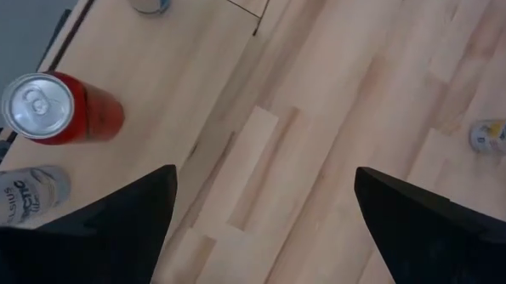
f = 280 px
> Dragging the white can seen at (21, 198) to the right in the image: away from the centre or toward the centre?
toward the centre
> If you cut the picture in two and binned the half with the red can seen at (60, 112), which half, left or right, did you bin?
left
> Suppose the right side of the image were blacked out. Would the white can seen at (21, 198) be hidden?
no
